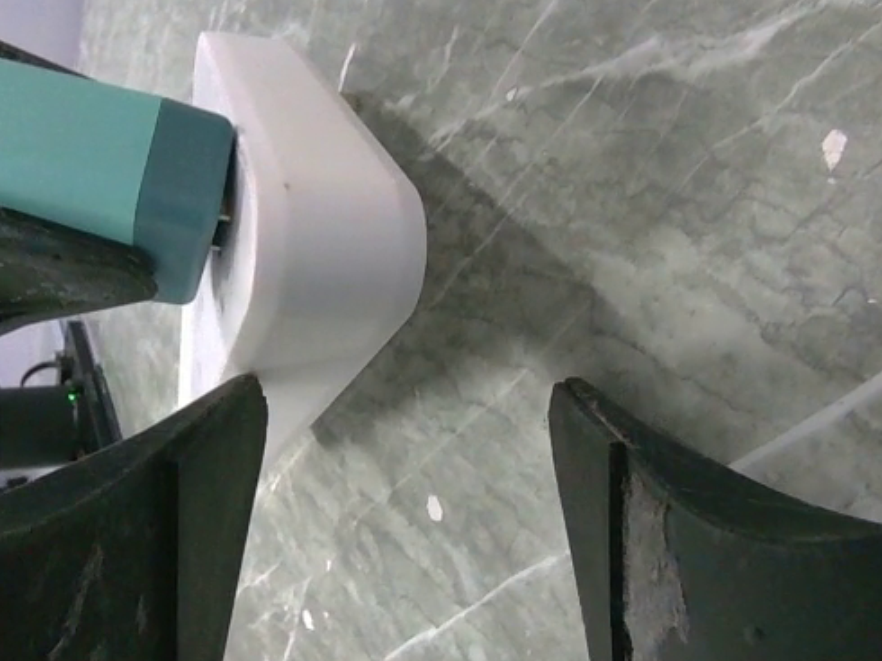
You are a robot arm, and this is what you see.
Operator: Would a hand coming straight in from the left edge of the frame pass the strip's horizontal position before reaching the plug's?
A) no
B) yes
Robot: A) no
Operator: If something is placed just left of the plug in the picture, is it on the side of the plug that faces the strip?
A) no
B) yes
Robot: A) no
